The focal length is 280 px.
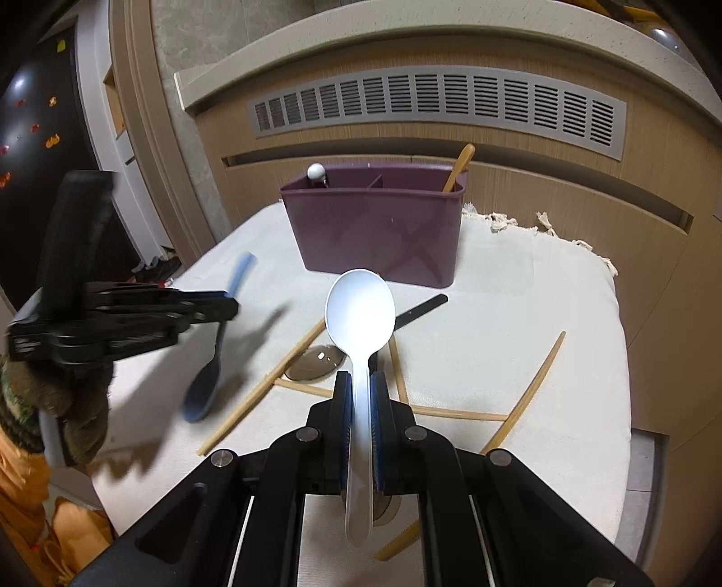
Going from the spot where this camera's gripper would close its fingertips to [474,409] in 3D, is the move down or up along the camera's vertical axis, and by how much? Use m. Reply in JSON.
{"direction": "down", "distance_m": 0.041}

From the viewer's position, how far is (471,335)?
0.235 meters

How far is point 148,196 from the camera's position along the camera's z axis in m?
1.301

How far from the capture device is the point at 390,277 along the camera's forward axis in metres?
0.297

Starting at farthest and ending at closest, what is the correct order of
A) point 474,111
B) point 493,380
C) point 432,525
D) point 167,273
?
point 167,273, point 474,111, point 493,380, point 432,525

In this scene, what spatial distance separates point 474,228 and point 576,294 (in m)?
0.165

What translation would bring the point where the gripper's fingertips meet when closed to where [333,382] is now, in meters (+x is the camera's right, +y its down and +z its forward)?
(-0.022, 0.026, 0.091)

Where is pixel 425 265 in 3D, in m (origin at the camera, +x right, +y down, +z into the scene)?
(0.066, -0.040, 0.270)

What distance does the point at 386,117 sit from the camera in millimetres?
322

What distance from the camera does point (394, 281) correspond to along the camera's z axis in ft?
0.984

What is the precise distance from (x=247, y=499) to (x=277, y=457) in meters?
0.019

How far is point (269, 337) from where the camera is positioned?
26.7 centimetres

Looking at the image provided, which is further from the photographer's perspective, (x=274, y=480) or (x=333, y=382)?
(x=333, y=382)

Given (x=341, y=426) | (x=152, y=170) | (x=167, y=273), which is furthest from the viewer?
(x=167, y=273)

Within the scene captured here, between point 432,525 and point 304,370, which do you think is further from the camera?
point 304,370

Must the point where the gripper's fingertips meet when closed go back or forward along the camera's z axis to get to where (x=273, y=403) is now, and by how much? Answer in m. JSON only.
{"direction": "forward", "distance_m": 0.083}

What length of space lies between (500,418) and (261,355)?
0.215m

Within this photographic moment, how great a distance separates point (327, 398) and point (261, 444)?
65mm

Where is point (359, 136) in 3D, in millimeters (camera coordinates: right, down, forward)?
(0, -254, 362)

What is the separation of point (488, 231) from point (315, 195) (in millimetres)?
232

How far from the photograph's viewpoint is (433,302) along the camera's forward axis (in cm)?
27.0

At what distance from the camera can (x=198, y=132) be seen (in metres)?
0.492

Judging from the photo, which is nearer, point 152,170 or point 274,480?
point 274,480

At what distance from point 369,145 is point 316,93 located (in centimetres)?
12.4

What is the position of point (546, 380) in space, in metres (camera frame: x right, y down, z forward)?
(0.155, 0.062, 0.187)

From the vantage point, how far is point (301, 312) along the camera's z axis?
28.7 cm

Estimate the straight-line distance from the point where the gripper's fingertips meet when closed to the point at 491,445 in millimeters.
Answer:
115
